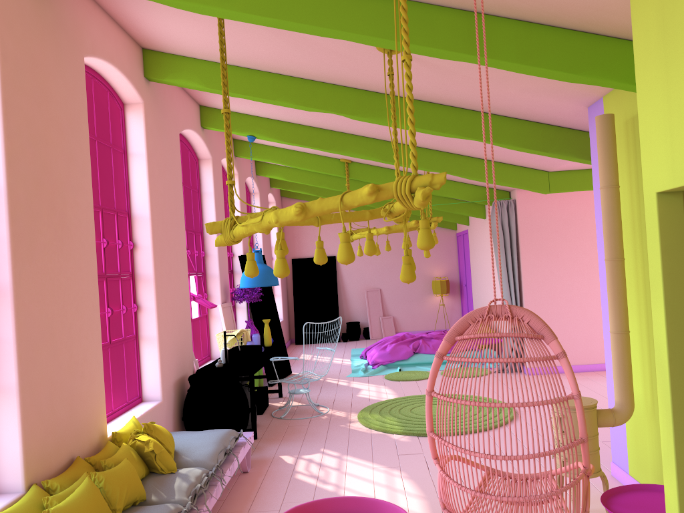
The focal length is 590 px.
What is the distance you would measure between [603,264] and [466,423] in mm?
2592

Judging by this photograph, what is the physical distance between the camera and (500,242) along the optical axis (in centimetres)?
940

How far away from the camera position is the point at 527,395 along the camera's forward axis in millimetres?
2936

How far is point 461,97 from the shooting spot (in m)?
5.34

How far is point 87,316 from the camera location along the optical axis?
4268 millimetres

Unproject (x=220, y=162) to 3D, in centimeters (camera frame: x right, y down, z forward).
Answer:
(-180, -150, 880)

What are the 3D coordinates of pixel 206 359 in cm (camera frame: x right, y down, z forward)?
(-184, 131, 806)

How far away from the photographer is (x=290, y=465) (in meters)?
5.70

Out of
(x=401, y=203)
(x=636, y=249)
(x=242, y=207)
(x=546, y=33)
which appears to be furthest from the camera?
(x=242, y=207)

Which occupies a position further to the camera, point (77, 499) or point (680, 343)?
point (77, 499)

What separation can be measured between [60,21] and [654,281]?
410cm

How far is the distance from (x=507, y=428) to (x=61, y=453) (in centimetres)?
453

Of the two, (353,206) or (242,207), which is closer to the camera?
(353,206)

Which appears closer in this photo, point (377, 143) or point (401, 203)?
point (401, 203)

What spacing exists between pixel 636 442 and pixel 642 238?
5.09 feet

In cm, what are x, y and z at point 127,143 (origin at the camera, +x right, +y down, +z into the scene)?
(-207, -115, 572)

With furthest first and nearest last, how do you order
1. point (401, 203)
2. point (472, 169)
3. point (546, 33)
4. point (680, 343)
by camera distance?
point (472, 169) > point (546, 33) > point (401, 203) > point (680, 343)

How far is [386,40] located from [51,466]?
335cm

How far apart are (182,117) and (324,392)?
14.8ft

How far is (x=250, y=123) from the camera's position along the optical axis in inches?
306

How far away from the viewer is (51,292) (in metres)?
3.79

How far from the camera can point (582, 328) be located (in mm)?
9267

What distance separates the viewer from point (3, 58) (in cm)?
343
